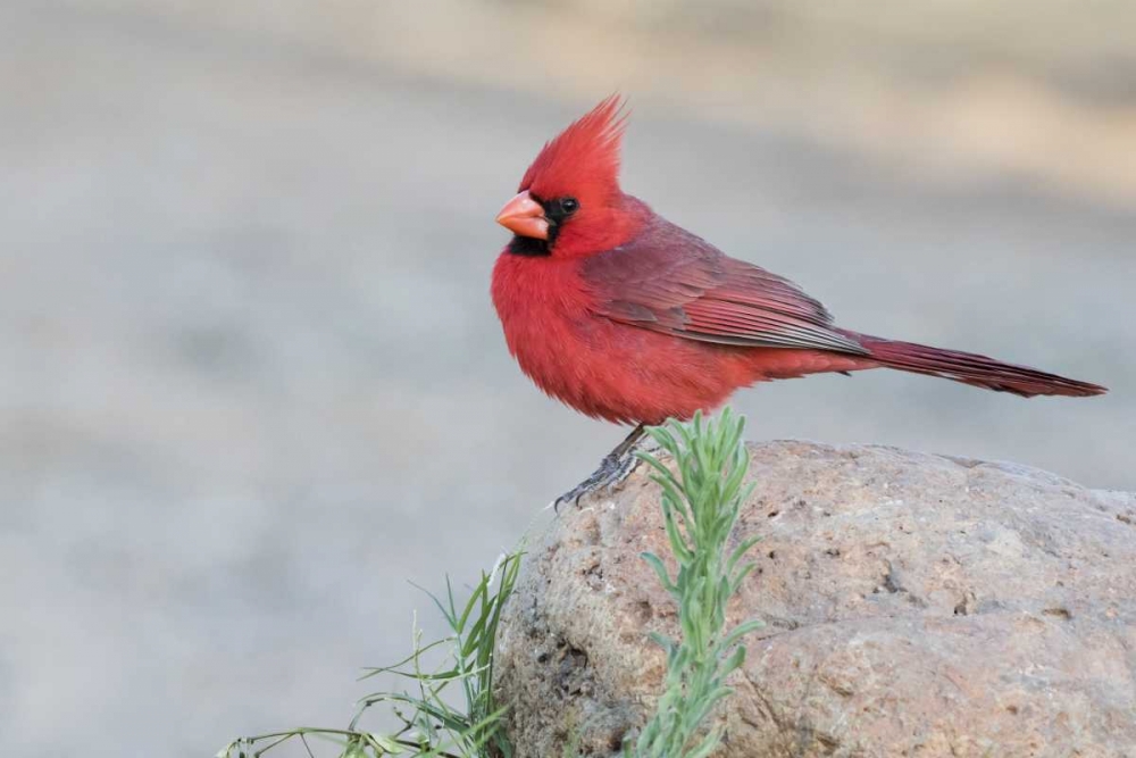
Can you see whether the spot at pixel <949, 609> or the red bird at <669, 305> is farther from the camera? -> The red bird at <669, 305>
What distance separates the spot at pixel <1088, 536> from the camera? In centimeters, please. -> 54.2 centimetres
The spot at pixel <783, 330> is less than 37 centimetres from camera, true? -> No
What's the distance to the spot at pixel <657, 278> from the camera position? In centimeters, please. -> 71.3 centimetres
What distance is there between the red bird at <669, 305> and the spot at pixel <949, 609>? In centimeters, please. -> 21.2 centimetres
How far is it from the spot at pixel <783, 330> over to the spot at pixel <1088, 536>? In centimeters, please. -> 17.7 centimetres
